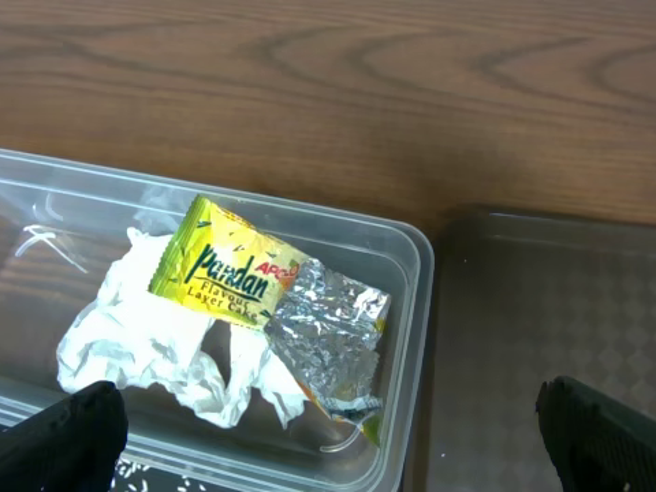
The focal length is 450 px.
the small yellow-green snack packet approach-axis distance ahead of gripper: 140 mm
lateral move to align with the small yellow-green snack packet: left by 55 mm
